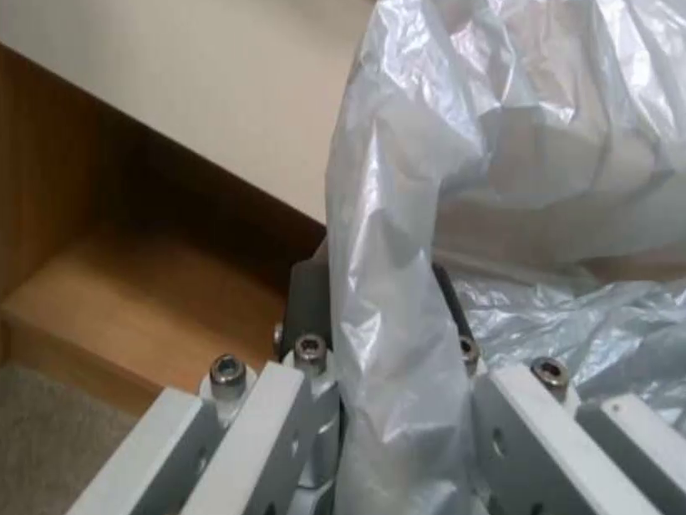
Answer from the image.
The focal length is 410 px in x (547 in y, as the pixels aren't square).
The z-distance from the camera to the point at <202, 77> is 0.281 m.
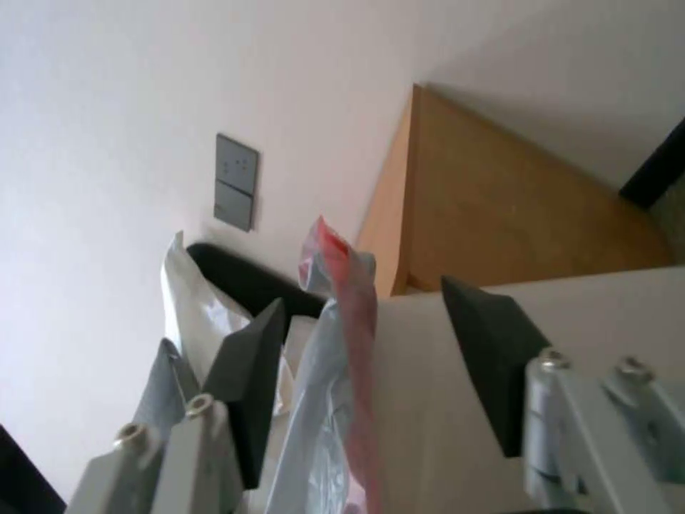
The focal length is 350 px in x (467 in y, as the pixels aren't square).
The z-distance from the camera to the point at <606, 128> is 0.535 m.
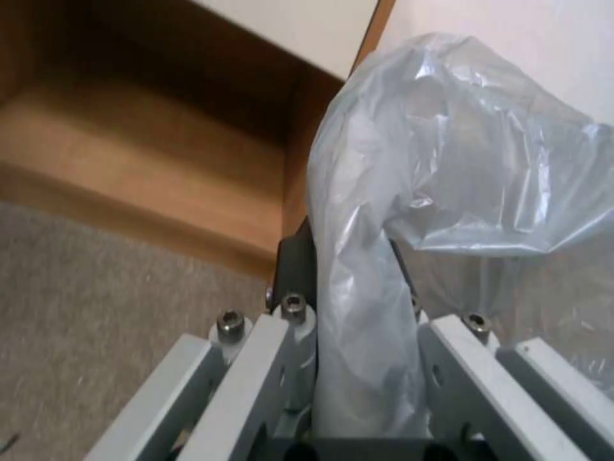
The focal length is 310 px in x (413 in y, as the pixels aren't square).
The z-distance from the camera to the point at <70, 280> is 0.374 m.
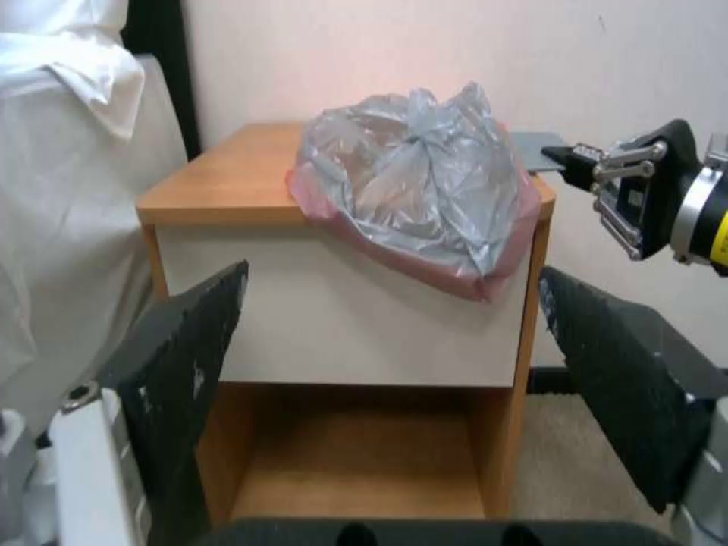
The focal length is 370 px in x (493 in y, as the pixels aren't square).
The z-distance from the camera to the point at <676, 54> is 0.553 m.
